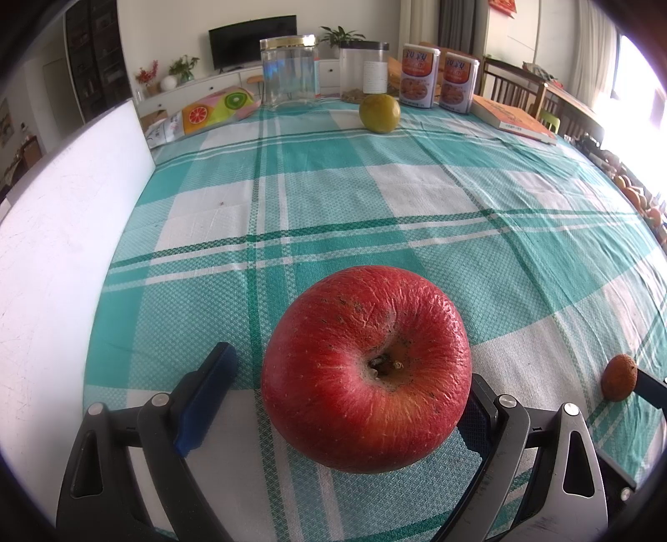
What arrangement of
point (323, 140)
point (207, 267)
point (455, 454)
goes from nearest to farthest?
point (455, 454), point (207, 267), point (323, 140)

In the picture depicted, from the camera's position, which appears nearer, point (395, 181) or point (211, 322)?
point (211, 322)

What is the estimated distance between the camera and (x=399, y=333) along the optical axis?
2.64 inches

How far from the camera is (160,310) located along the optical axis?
0.421 feet

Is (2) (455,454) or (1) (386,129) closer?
(2) (455,454)

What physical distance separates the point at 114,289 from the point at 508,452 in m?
0.227

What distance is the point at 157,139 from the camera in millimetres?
278

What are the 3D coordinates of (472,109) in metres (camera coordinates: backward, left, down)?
(-0.378, -0.286, -0.336)

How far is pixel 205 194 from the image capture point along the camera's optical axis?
19.7 cm

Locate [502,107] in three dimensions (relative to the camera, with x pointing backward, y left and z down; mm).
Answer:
(-379, -381, -371)

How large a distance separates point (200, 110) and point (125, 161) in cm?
17.5

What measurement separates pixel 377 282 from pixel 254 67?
2720 millimetres

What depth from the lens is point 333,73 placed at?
1.960m

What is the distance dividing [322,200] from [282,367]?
14.7 cm

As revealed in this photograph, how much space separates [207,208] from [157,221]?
4.8 cm

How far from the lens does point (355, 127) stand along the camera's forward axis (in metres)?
0.281

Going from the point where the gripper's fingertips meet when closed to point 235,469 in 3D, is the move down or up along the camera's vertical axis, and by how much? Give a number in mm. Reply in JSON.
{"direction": "down", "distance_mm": 48}

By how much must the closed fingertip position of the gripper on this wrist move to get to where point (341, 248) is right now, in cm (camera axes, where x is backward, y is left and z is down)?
(-2.5, -0.7, -5.1)

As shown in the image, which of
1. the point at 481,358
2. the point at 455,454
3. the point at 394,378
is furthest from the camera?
the point at 481,358

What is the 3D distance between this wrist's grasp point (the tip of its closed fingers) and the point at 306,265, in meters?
0.046

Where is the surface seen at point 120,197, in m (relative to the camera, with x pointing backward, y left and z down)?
(-0.170, 0.193, -0.072)

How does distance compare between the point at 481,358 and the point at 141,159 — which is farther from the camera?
the point at 141,159

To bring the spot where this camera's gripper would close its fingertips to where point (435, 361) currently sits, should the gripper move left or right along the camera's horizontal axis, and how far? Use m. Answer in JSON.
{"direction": "right", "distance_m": 0.029}

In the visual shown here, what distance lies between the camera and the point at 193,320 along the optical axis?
0.411 feet

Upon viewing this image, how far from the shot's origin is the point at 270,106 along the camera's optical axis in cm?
34.0

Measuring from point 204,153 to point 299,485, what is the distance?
12.56 inches

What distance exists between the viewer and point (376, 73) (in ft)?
1.031
